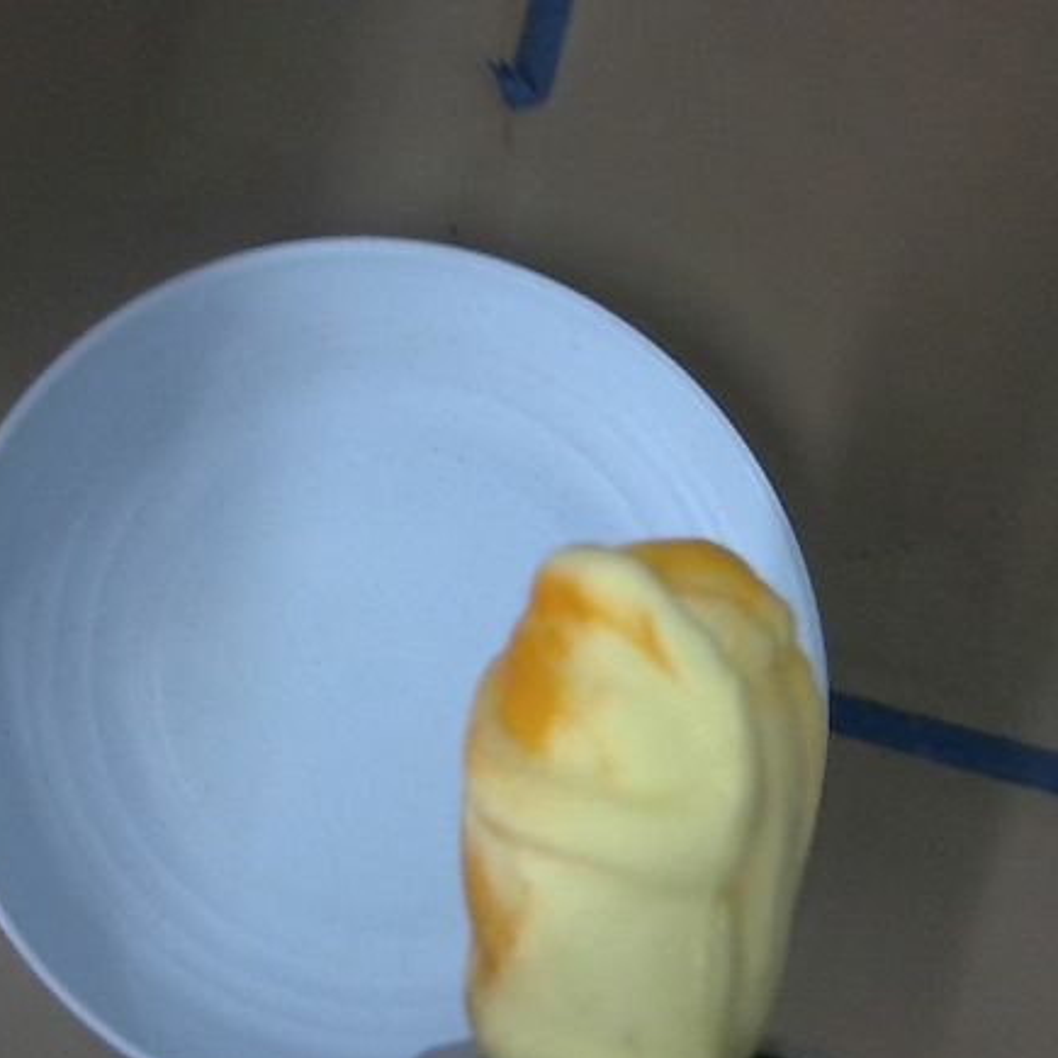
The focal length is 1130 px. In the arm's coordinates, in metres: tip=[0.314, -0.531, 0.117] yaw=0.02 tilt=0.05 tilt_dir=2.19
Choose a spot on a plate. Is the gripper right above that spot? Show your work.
Plate: at (249, 541)
Spot straight below the gripper: (603, 990)
Offset right in the image ≈ -0.079 m
Offset up in the image ≈ 0.062 m
Image right, in the arm's axes = (cos(yaw), sin(yaw)) = (cos(0.02), sin(0.02)) = (1.000, 0.020)
Image up, in the arm's axes = (-sin(yaw), cos(yaw)) = (-0.020, 1.000)
Move = offset right · image right + offset up · image up = -0.079 · (1.000, 0.020) + 0.062 · (-0.020, 1.000) = (-0.080, 0.060) m
Target = tip + move = (0.314, -0.531) + (-0.080, 0.060) = (0.234, -0.471) m
Length of the move = √((-0.080)² + 0.060²) = 0.100 m
Lined up (within 0.02 m)? 0.100 ≥ 0.02, so no
